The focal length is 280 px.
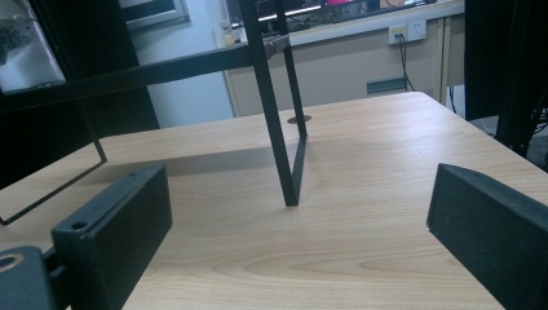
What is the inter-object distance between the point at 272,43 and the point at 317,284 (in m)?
0.19

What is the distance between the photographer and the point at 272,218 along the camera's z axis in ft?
0.82

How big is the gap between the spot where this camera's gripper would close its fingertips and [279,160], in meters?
0.13

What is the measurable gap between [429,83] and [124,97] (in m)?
1.73

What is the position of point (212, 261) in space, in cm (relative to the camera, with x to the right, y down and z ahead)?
(-4.7, 8.2, 21.4)

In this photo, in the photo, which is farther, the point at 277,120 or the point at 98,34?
the point at 98,34

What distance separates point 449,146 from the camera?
1.014 feet

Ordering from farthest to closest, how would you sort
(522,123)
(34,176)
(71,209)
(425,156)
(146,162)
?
(522,123), (34,176), (146,162), (71,209), (425,156)

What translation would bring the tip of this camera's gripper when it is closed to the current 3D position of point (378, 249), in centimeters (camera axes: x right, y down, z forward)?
(6.3, 5.9, 7.9)

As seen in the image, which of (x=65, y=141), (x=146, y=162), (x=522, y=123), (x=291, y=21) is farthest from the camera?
(x=291, y=21)

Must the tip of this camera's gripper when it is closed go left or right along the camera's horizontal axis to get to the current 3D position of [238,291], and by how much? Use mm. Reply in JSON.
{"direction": "left", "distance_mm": 32}

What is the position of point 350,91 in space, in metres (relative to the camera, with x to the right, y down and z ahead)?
(0.449, -0.370, 1.632)

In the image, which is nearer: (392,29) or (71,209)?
(71,209)

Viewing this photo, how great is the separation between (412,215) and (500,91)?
1311 mm

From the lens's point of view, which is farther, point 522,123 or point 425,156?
point 522,123

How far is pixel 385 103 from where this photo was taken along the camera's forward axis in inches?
20.20

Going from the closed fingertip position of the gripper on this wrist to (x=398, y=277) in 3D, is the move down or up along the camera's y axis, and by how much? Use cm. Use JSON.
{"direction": "down", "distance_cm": 6.8}

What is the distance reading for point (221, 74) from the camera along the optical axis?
170.4 cm

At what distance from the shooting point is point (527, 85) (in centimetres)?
107.4

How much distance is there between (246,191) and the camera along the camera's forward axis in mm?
307

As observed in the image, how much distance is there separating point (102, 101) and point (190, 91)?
1.624ft

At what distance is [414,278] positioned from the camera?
16.6cm

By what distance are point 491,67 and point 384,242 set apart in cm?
132.7

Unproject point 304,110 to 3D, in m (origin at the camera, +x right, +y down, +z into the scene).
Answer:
(0.063, -0.092, 0.582)

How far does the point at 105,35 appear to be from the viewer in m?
1.47

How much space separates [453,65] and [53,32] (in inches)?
80.14

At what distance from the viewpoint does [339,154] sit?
1.146ft
